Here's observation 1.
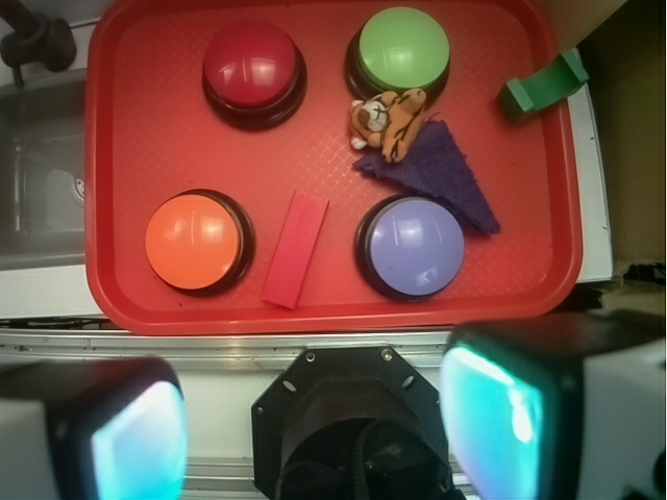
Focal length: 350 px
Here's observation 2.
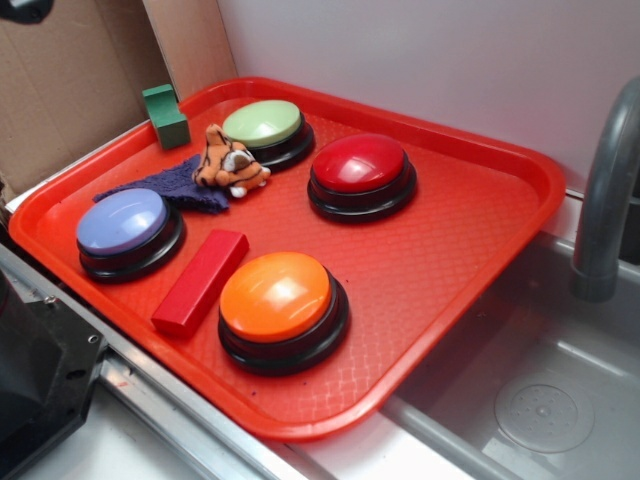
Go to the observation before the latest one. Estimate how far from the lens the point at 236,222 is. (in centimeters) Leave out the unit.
26.8
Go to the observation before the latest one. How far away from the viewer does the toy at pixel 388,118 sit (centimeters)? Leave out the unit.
26.1
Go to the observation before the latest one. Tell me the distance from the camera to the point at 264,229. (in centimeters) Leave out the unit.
29.3
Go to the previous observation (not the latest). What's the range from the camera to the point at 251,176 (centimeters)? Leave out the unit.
29.4
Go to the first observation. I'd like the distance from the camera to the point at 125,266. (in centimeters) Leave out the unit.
29.3
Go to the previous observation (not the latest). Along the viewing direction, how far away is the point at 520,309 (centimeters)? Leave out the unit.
28.2
